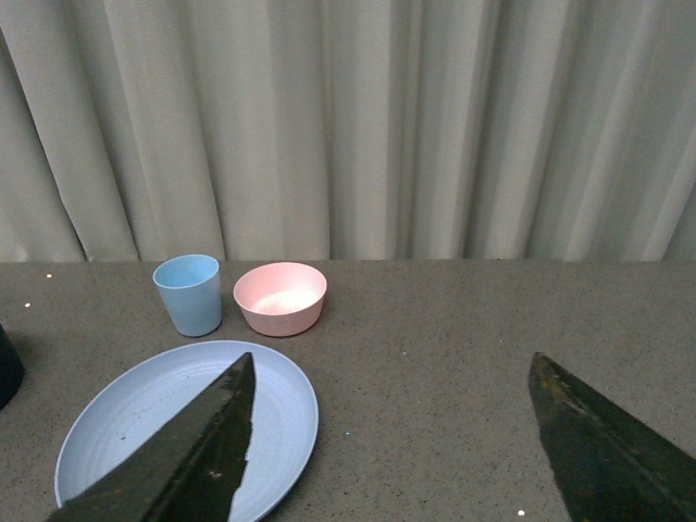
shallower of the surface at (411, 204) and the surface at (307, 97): the surface at (307, 97)
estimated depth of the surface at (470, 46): 549 mm
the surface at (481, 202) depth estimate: 698 mm
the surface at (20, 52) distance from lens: 518 mm
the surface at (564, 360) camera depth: 497 mm
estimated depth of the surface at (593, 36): 565 mm
